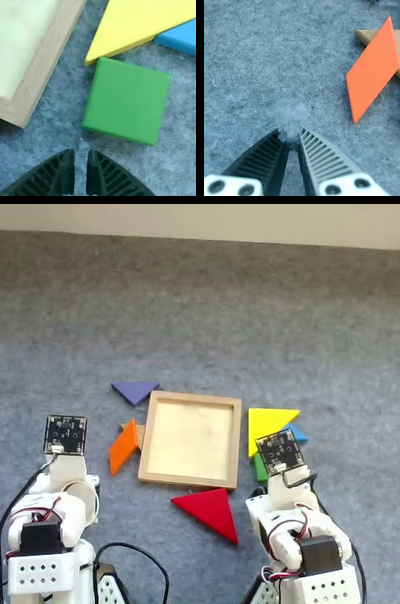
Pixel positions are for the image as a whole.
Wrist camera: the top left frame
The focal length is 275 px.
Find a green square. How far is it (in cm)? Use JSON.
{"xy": [126, 101], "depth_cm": 12.5}
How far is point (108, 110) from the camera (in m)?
0.124
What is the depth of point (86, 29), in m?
0.140
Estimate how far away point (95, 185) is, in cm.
11.3
